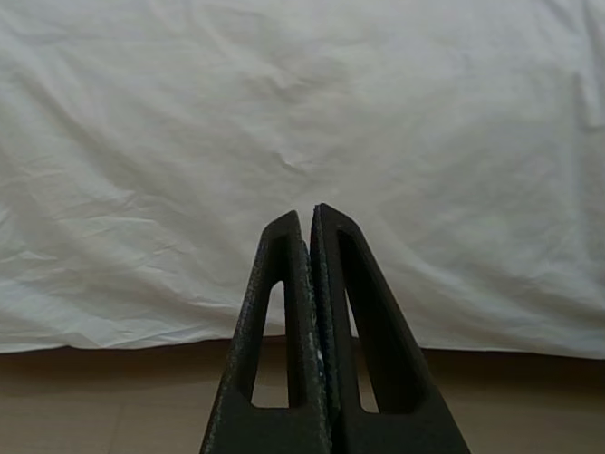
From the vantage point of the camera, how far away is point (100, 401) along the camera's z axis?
823mm

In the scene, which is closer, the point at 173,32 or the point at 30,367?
the point at 173,32

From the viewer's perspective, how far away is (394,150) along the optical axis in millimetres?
581

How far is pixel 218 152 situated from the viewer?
58.4 cm

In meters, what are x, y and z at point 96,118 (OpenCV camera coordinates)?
(-0.202, -0.106, 0.571)

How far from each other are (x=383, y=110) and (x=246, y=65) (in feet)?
0.445

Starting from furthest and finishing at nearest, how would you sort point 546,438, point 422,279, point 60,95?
point 546,438 → point 422,279 → point 60,95

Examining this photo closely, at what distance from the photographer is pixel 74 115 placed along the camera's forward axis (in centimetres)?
57.0

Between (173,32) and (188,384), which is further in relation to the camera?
(188,384)

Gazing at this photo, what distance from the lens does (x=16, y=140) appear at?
0.577m

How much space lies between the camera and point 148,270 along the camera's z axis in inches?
24.99

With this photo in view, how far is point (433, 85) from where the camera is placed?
57.0 cm

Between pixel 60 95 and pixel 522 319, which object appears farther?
pixel 522 319

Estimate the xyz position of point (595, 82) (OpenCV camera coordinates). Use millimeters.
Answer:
(268, -132, 573)

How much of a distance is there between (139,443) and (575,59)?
678 millimetres

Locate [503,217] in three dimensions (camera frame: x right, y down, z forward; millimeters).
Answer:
(198, -9, 609)

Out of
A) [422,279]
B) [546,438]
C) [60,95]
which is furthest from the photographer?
[546,438]

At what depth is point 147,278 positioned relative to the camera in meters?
0.640

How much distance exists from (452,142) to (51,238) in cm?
42.1

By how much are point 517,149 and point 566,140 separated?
0.046 m

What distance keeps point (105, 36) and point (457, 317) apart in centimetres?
46.4

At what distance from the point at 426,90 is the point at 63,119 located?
1.145 ft

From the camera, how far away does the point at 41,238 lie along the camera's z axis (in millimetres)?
616
